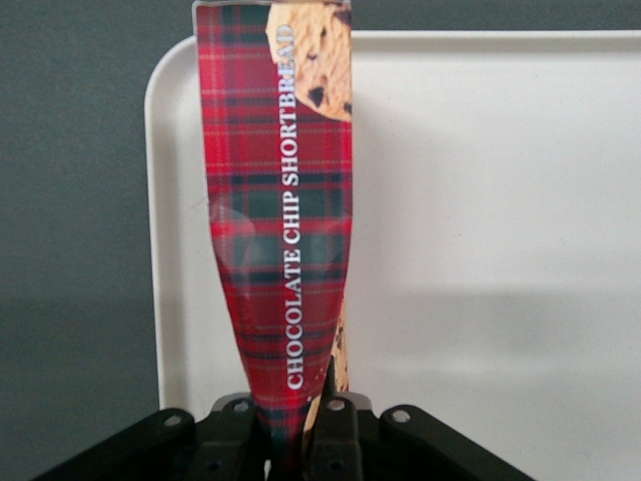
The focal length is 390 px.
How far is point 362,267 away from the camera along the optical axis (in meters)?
0.198

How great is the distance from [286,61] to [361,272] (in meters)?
0.119

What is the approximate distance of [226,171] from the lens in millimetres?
104

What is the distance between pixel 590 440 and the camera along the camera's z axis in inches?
8.19

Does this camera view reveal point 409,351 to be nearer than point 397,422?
No

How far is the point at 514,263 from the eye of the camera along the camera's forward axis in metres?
0.199

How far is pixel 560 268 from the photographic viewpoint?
19.9cm

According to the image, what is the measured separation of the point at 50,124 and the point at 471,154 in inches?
8.22

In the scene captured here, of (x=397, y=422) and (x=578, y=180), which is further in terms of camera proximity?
(x=578, y=180)

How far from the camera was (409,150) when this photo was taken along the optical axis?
0.632ft

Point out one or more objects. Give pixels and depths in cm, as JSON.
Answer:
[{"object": "tartan carton", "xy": [280, 200], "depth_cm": 10.6}]

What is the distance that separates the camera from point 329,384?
13.1cm

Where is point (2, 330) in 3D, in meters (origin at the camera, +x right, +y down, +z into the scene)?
(-0.166, 0.044, 0.201)

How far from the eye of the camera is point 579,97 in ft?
0.625

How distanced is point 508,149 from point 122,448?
19.8cm

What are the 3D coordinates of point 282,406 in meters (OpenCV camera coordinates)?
(-0.012, 0.046, 0.111)

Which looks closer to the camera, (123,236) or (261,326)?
(261,326)

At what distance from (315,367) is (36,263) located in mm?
169
